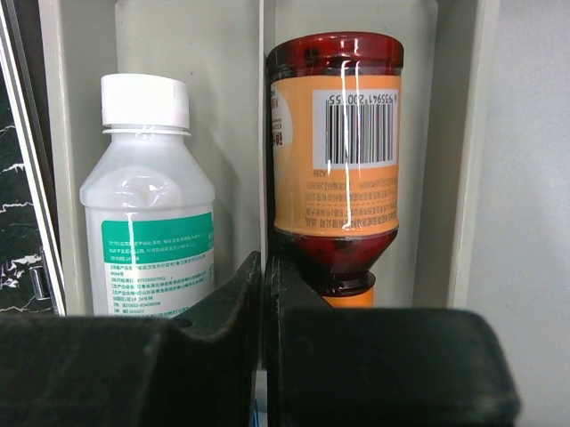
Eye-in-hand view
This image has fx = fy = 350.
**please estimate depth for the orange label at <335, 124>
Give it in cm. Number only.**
10.5

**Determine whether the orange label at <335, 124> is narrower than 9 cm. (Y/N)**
Y

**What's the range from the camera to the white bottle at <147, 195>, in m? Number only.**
0.109

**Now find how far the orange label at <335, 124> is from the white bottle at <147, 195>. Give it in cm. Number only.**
6.2

